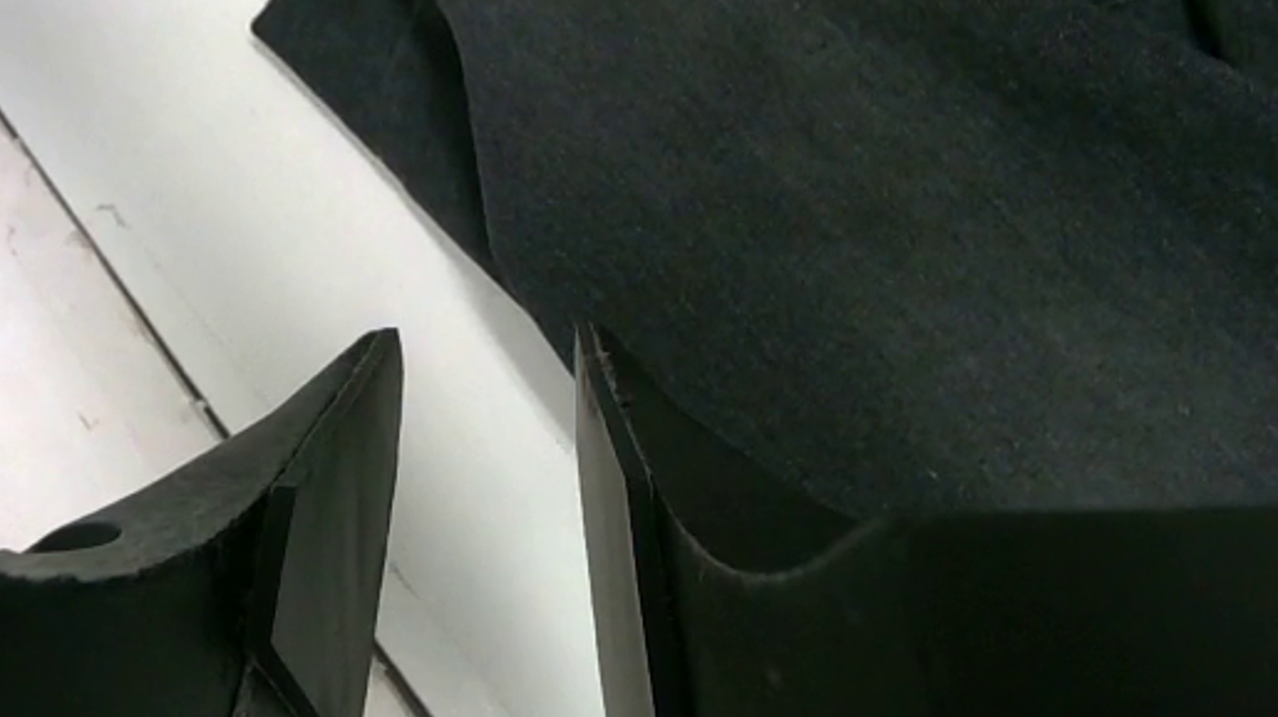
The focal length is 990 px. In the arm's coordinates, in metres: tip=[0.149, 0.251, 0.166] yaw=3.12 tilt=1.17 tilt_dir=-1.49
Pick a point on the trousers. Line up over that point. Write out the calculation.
Trousers: pixel (859, 97)
Going straight down, the gripper lands at: (620, 423)
Error right in the picture ≈ 0.069 m
Error up in the picture ≈ 0.074 m
Picture right, in the arm's axes = (cos(yaw), sin(yaw)) = (cos(3.12), sin(3.12)) = (-1.000, 0.022)
Picture up, in the arm's axes = (-sin(yaw), cos(yaw)) = (-0.022, -1.000)
Move = error right × picture right + error up × picture up = 0.069 × (-1.000, 0.022) + 0.074 × (-0.022, -1.000) = (-0.071, -0.072) m
Goal = tip + move = (0.149, 0.251) + (-0.071, -0.072) = (0.078, 0.179) m
Length of the move = √((-0.071)² + (-0.072)²) = 0.101 m
Lined up before moving (within 0.02 m)? 0.101 ≥ 0.02, so no
